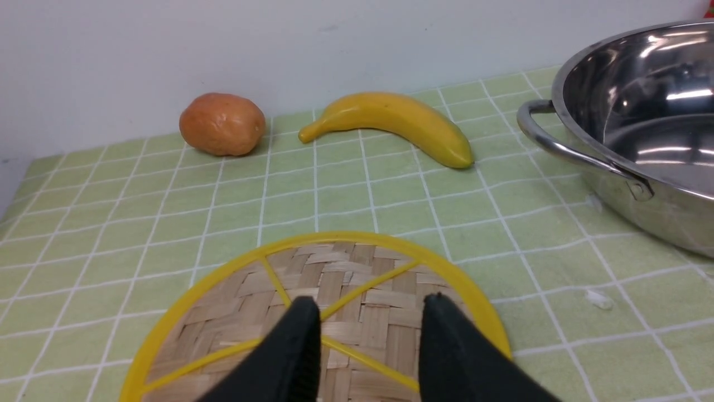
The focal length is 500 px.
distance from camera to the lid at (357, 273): 32.0 centimeters.
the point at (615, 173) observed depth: 30.1 centimeters.
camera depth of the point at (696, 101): 41.3 centimeters.
